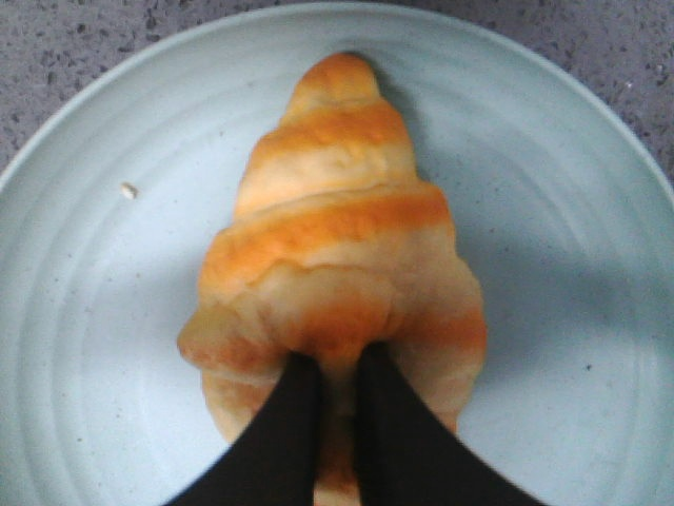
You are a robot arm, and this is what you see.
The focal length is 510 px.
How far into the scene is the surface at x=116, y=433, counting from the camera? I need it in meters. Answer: 0.15m
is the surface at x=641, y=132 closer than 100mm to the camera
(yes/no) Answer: no
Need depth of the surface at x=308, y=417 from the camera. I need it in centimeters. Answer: 8cm
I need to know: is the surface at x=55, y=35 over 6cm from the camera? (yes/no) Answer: yes
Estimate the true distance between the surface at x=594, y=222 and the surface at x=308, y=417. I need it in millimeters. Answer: 112mm
